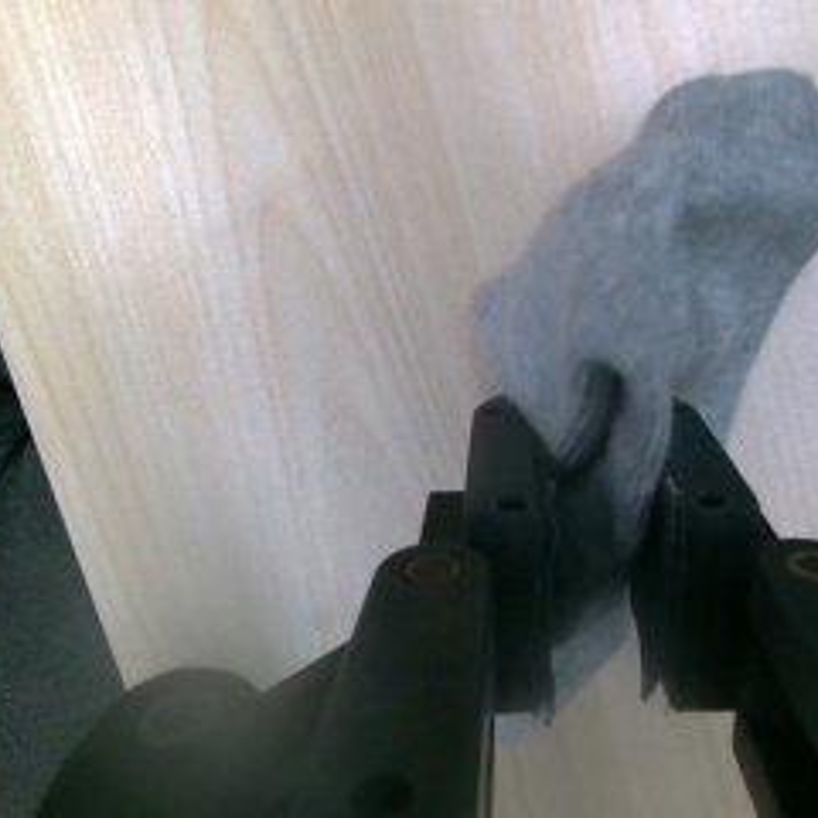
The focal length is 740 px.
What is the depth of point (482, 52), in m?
0.14
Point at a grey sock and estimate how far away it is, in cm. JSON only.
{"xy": [622, 315], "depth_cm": 9.1}
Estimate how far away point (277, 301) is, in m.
0.15
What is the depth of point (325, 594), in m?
0.16
